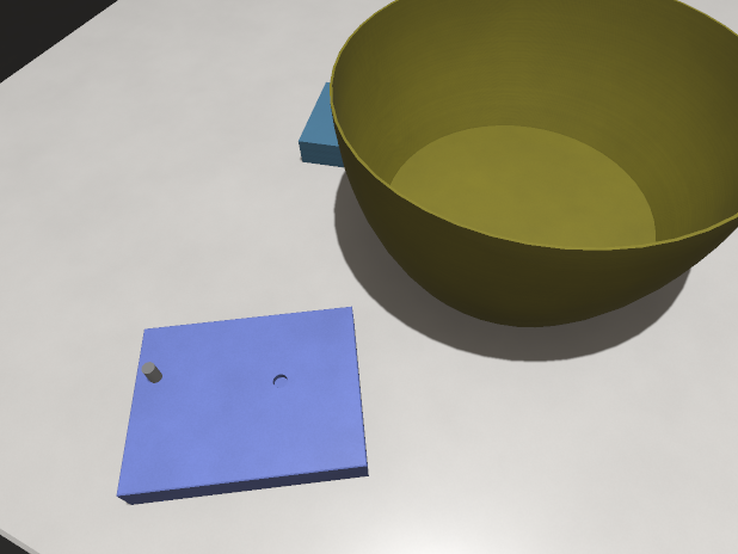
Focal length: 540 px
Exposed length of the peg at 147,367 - 0.4 inches
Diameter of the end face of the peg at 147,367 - 0.2 inches
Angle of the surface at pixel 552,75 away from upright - 18°
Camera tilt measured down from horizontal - 54°
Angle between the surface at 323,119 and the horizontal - 0°
